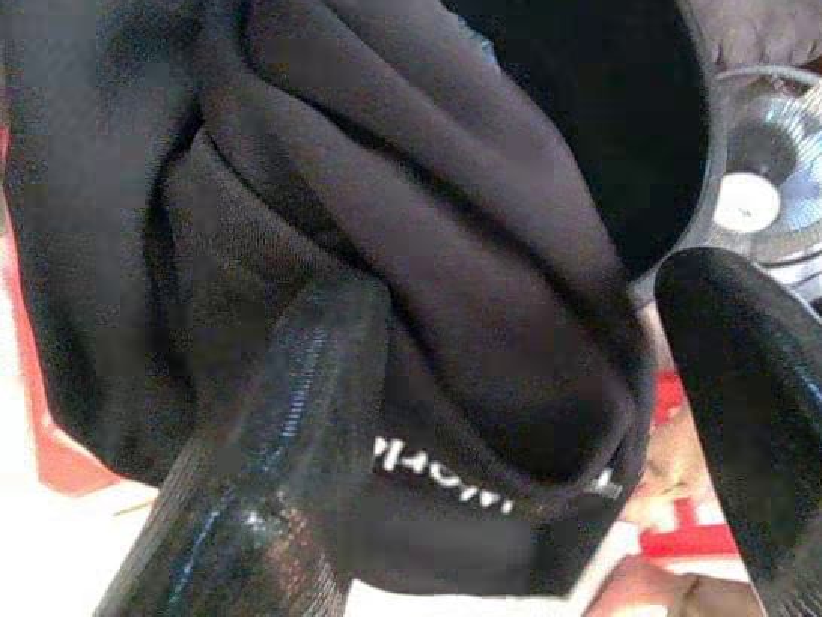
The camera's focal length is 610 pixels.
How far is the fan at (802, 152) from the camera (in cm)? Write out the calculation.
True size ≈ 25.3 cm
Edge pixels: (785, 263), (812, 88)
Apparent size = √((812 − 785)² + (263 − 88)²) = 177 px
Depth = focal length × true size ÷ apparent size = 610 × 25.3 ÷ 177 = 87.2 cm
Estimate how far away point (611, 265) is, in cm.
11.2
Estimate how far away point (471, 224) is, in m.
0.110
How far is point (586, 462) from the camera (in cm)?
11.1
